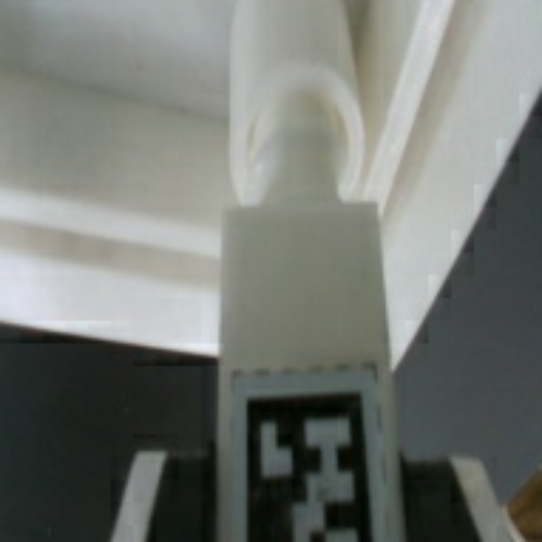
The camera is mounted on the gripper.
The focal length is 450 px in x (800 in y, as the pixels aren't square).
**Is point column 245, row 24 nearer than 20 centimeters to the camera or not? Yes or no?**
Yes.

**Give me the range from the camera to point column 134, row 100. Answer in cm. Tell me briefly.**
Approximately 13.5 centimeters.

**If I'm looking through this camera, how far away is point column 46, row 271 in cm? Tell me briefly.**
Somewhere near 12.6 centimeters.

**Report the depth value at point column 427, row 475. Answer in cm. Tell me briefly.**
Around 7.9 centimeters.

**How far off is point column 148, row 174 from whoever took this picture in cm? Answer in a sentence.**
That's 12.9 centimeters.

